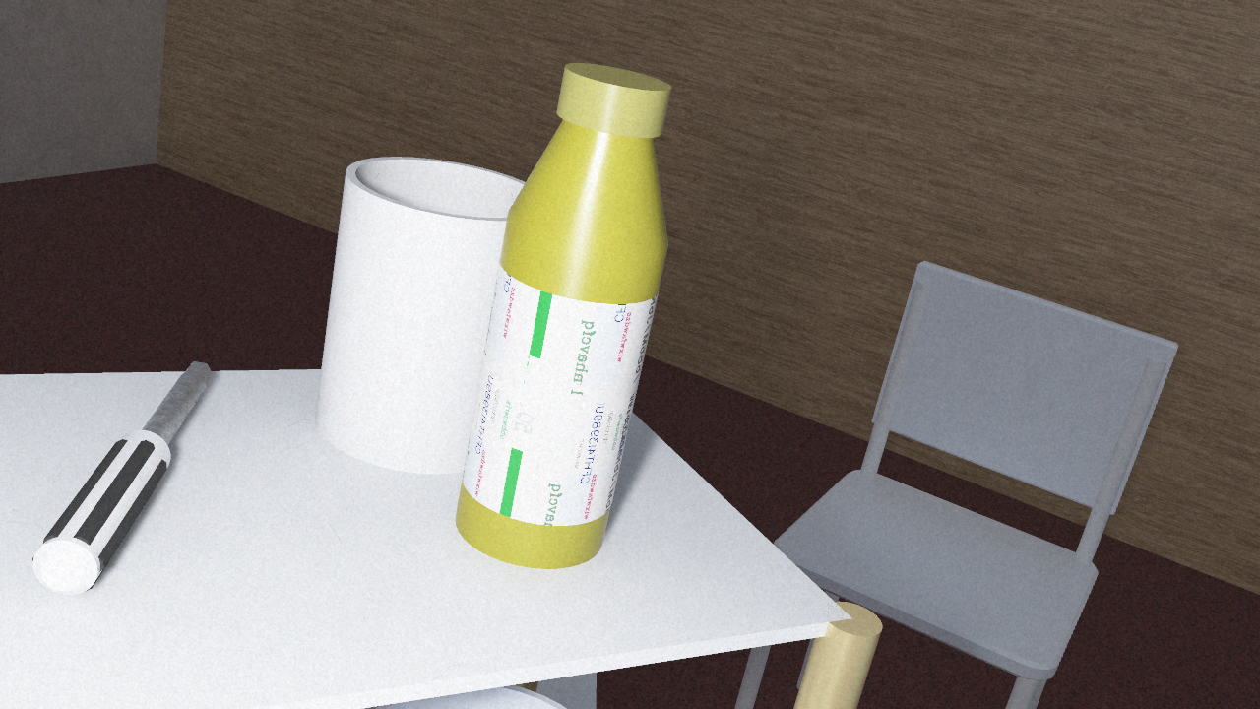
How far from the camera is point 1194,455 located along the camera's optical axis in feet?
10.468

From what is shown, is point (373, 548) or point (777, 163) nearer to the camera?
point (373, 548)

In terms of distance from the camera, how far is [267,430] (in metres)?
0.430

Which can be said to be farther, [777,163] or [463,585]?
[777,163]

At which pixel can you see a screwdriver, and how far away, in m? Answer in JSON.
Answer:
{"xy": [115, 493], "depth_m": 0.344}

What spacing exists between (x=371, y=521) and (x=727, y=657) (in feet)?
7.084

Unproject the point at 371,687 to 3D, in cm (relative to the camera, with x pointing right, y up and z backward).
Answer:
(-6.4, -8.2, -31.6)

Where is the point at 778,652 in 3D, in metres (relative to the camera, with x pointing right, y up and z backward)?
(0.290, -0.584, -2.516)

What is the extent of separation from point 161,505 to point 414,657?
0.098 m

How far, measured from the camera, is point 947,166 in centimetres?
331.9

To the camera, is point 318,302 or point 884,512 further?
point 318,302

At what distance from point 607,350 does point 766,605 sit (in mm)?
96

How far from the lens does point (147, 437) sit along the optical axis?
37.6 centimetres

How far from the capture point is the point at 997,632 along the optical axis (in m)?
1.831

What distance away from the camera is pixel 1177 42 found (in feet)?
9.837

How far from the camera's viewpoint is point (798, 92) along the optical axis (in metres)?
3.464

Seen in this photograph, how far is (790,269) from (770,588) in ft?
10.607

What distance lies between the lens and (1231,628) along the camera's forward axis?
2.994 metres
